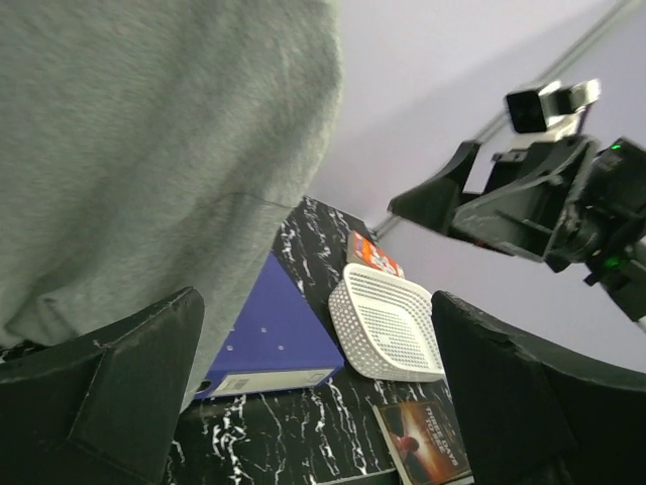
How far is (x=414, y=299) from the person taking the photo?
98.7cm

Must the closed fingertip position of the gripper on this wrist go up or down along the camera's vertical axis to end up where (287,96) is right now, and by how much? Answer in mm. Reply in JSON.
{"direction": "up", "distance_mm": 112}

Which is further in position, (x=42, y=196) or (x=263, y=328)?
(x=263, y=328)

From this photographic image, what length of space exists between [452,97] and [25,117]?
0.971 m

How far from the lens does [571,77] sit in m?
1.014

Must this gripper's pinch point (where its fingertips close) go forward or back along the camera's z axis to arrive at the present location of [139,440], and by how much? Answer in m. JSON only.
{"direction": "back", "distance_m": 0.050}

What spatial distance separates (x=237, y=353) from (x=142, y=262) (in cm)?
21.9

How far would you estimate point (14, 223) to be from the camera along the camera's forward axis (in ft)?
0.930

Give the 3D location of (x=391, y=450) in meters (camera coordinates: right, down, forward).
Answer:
(0.112, 0.342, 0.656)

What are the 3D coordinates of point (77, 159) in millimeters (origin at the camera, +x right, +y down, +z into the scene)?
(-170, -60, 267)

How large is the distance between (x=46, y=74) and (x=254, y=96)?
0.407 feet

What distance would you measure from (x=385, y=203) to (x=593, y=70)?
2.070ft

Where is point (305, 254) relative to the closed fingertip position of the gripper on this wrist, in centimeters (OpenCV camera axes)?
(-4.2, -0.1, 74.5)

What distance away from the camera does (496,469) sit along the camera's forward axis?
0.308 ft

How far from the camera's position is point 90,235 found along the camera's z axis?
12.25 inches

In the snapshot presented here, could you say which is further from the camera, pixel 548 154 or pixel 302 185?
pixel 548 154

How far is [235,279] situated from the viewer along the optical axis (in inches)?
11.81

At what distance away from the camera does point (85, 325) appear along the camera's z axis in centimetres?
33.9

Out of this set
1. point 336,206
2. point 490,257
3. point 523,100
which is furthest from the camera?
point 336,206

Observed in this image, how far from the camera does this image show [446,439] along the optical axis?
2.529ft

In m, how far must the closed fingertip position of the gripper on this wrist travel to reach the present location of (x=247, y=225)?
0.145

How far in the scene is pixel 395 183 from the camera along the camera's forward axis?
3.880ft

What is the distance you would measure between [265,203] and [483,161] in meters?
1.003

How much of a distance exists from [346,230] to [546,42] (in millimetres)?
694

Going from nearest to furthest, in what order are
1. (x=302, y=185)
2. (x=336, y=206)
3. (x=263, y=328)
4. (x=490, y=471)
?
(x=490, y=471) → (x=302, y=185) → (x=263, y=328) → (x=336, y=206)

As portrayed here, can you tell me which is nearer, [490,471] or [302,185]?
[490,471]

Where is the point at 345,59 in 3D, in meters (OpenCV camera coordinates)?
(0.045, -0.400, 0.839)
